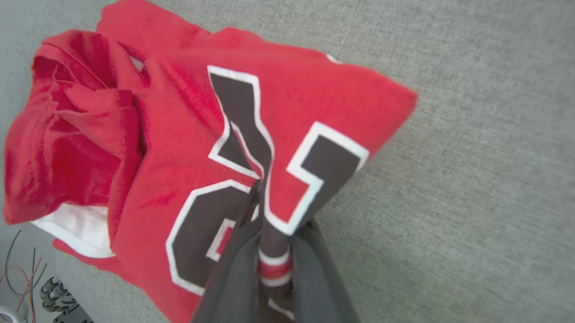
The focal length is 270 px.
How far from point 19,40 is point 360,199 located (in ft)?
1.299

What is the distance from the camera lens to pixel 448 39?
0.390ft

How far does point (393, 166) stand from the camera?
0.120 meters

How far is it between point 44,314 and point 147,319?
0.997 m

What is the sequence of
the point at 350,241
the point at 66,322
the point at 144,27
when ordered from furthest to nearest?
the point at 66,322 > the point at 144,27 > the point at 350,241

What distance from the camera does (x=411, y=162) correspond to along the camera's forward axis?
0.118m

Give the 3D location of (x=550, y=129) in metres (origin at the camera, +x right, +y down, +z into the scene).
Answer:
(0.098, -0.012, 0.104)

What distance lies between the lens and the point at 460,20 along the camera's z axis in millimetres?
119

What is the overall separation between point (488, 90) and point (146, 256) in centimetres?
15.6

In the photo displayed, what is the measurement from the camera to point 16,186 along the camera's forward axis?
0.117 m

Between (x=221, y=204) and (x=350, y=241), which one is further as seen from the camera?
(x=350, y=241)

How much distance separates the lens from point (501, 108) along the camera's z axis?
11.0 cm

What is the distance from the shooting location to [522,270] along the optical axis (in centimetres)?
10.2

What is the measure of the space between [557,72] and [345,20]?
8.8 centimetres

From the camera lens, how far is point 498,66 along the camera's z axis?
11.2cm

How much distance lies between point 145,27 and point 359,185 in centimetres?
15.7

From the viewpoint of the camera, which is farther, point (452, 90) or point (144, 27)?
point (144, 27)

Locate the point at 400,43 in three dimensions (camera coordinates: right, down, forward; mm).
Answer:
(51, -54, 125)

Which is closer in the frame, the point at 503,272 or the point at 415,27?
the point at 503,272

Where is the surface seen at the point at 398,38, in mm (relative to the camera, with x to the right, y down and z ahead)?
(51, -57, 126)

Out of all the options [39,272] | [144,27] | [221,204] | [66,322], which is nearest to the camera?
[221,204]

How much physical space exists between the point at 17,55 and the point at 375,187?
0.394 metres

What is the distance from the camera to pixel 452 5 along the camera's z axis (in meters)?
0.120
